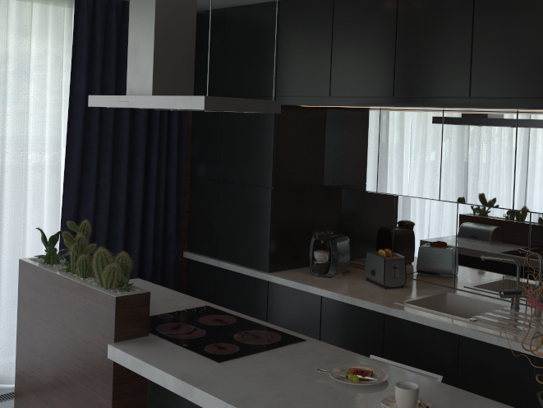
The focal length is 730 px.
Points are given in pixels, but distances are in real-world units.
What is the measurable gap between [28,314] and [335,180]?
83.9 inches

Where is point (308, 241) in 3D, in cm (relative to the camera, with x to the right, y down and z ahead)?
(26, 26, 507)

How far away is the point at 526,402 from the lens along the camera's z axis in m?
3.48

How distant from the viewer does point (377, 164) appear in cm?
471

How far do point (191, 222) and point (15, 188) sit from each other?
1297 mm

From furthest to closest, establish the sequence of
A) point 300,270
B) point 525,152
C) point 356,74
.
point 300,270, point 356,74, point 525,152

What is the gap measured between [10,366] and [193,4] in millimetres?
2672

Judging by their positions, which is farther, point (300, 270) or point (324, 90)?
point (300, 270)

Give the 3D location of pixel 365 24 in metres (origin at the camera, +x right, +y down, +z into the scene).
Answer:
(0.54, -1.04, 4.10)

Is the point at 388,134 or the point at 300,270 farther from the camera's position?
the point at 300,270

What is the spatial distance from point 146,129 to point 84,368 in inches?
83.2

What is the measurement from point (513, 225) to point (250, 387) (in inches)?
83.4

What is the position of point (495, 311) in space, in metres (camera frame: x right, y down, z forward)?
(1.23, 0.59, 3.99)

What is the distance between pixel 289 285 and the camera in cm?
465

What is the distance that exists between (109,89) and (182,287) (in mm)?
1601

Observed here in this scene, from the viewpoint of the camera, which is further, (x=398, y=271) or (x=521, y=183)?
(x=398, y=271)

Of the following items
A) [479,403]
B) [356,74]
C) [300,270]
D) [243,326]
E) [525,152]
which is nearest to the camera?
[479,403]

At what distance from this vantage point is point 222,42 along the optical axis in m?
5.11

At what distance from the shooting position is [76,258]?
12.2ft

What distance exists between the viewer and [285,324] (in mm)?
4747

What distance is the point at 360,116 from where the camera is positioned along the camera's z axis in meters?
4.80

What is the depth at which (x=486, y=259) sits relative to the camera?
4361 millimetres

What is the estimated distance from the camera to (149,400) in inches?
136
